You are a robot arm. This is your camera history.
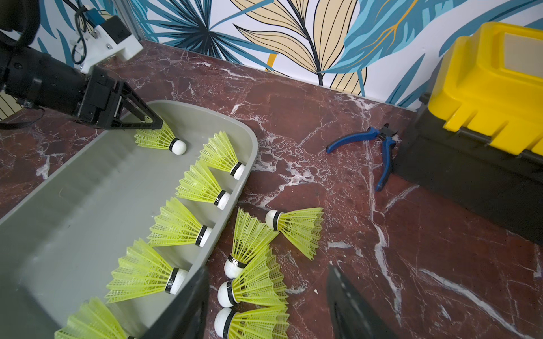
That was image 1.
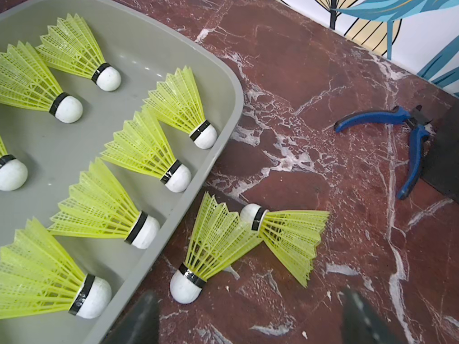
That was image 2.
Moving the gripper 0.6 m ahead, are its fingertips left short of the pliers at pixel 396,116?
No.

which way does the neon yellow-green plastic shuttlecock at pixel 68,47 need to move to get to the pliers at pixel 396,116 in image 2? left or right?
Right.

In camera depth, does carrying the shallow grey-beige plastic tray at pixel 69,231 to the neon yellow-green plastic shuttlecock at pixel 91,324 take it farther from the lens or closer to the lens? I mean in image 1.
Closer.

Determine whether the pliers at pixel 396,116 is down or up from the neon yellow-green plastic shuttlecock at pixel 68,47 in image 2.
Down.

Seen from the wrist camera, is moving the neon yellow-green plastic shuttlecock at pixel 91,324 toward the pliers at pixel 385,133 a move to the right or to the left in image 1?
Right.

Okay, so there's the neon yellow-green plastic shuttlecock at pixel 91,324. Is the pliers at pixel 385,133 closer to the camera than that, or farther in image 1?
Farther.

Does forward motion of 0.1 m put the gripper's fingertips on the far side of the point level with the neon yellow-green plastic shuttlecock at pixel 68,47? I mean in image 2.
No.

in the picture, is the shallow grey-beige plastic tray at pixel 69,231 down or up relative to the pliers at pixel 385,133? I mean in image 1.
Down.

